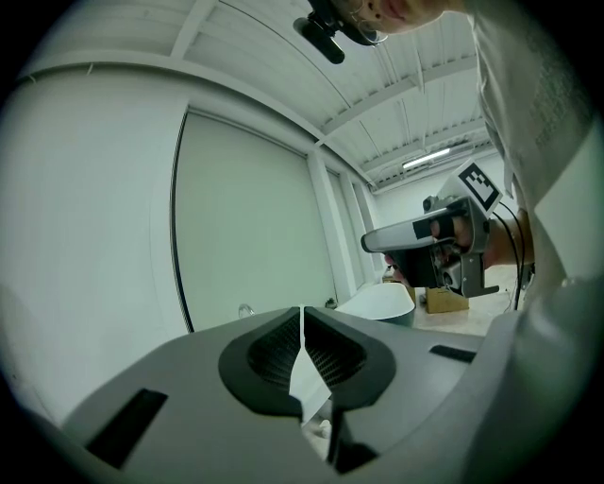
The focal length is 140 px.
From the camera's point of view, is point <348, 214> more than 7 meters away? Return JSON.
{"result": false}
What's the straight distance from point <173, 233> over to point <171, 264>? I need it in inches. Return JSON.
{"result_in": 9.5}
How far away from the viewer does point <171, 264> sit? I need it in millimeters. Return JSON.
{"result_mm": 513}
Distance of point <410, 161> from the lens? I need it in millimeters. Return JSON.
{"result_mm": 2783}
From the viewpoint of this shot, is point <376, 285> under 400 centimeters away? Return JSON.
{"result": true}
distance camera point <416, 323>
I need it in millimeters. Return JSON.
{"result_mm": 1404}
